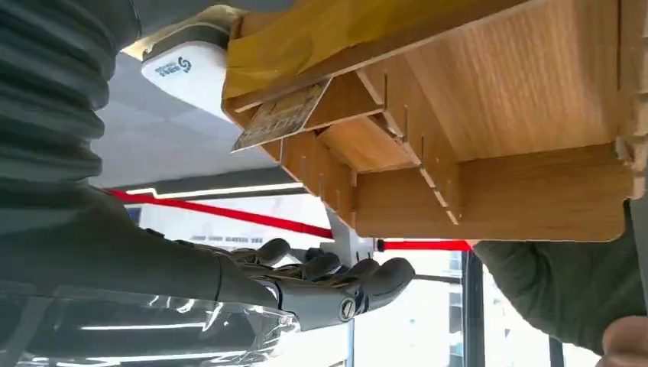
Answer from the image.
Pick the farther one: the spot at (604, 235) or the spot at (374, 170). Answer: The farther one is the spot at (374, 170).
The spot at (366, 40) or the spot at (581, 147): which one is farther away from the camera? Answer: Looks like the spot at (581, 147).
which one is more distant the spot at (419, 286) or the spot at (548, 97) Answer: The spot at (419, 286) is deeper.
Report the depth value at the spot at (405, 208). Use cm. Answer: Roughly 28.2 cm from the viewpoint.
Find the distance between the spot at (405, 208) and the spot at (581, 147). Use cm. Answer: roughly 12.8 cm
